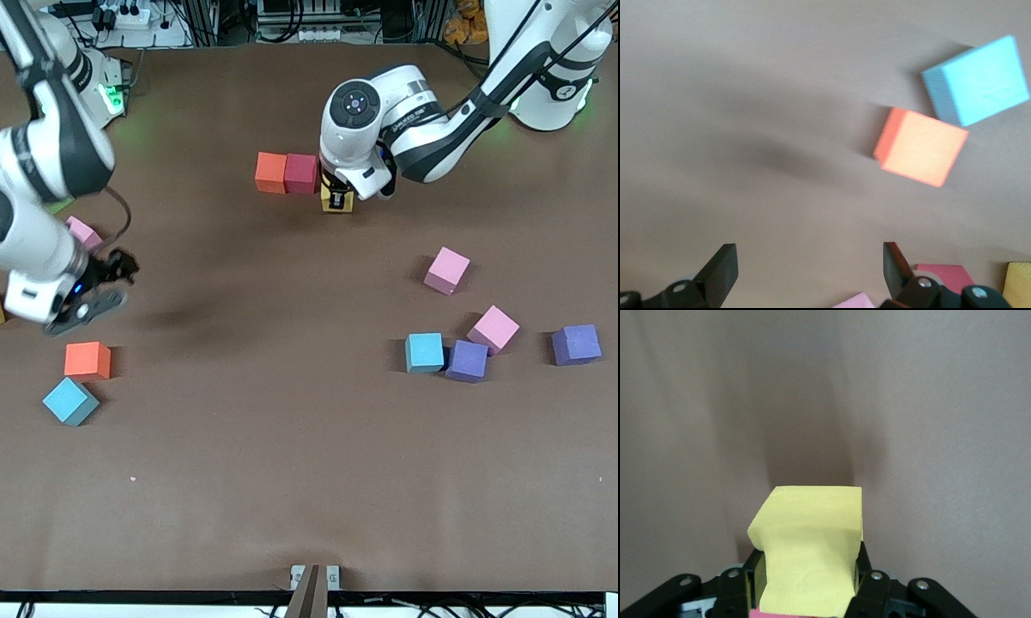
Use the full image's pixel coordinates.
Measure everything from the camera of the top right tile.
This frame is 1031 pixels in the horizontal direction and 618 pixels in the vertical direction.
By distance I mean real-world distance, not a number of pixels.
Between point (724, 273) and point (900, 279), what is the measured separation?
83 millimetres

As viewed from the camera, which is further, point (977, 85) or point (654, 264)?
point (654, 264)

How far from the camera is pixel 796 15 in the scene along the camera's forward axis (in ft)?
0.875

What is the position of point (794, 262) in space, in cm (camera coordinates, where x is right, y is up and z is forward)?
(-4.5, -14.6, 33.8)

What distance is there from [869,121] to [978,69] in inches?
4.60

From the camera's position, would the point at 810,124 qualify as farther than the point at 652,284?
No

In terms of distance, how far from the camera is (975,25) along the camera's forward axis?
26.0 cm

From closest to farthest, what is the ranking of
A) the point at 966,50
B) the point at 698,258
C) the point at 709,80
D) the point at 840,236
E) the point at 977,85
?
the point at 977,85
the point at 966,50
the point at 709,80
the point at 840,236
the point at 698,258

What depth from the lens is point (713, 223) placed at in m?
0.331

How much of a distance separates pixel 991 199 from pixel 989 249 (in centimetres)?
7.0

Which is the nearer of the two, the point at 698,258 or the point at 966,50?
the point at 966,50

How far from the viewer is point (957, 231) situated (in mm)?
315

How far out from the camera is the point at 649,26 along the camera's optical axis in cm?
27.7

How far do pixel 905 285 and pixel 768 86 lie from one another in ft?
0.813

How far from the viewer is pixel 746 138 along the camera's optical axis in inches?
11.88

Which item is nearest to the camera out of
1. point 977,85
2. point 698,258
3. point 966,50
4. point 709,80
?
point 977,85

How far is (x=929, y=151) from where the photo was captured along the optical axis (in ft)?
0.769

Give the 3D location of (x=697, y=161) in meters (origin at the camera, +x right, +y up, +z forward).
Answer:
(-0.164, -0.008, 0.312)

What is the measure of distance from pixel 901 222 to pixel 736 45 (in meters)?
0.290

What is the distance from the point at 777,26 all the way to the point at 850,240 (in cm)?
27.3

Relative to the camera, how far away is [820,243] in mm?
329

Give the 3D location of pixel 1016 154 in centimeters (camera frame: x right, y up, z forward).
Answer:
(22.2, 0.0, 28.8)

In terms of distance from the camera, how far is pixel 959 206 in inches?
12.09
